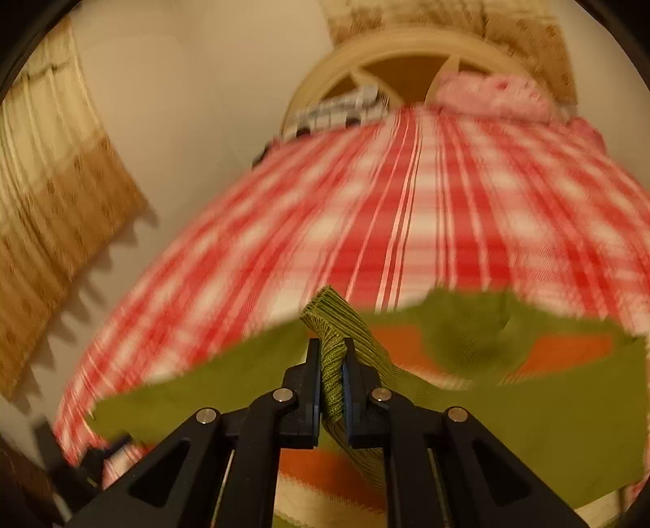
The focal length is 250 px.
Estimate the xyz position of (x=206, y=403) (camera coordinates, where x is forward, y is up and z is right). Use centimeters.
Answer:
(24.8, -14.8, -14.5)

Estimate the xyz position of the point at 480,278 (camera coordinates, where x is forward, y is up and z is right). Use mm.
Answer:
(258, 2, 182)

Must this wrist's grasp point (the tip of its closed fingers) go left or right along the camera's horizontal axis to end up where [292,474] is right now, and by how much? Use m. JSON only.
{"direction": "left", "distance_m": 0.032}

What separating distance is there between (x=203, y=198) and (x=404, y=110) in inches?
58.27

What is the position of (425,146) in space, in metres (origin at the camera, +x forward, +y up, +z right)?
(0.618, 0.392, 0.286)

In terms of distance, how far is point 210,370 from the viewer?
0.285 metres

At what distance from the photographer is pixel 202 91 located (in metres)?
1.366

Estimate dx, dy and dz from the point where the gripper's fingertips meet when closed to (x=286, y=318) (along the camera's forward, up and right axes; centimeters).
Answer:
(17.9, -1.1, -5.2)

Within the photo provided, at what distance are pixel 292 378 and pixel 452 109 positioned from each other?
3.990 feet

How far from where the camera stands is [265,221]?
1.799 feet

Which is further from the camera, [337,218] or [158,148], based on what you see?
[158,148]

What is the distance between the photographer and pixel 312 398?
0.246 feet

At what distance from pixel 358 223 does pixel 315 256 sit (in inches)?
3.86

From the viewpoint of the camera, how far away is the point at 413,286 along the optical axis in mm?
284

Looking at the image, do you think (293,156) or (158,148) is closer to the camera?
(293,156)

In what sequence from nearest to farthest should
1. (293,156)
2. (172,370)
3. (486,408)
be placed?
(486,408) → (172,370) → (293,156)

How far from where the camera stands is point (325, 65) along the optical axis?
1117 mm

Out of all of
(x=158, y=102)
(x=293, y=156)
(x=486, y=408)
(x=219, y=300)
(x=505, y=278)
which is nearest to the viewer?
(x=486, y=408)

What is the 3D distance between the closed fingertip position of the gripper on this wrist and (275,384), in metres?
0.145

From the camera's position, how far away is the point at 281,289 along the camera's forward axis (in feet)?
1.165

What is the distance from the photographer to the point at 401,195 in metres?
0.443

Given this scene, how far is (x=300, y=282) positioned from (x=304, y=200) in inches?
11.11

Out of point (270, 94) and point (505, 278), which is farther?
point (270, 94)

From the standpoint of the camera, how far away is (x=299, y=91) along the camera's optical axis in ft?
4.252

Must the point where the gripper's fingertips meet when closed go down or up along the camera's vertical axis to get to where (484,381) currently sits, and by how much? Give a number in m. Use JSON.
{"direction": "down", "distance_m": 0.053}

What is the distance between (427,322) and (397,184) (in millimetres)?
355

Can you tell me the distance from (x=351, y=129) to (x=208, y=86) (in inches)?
56.25
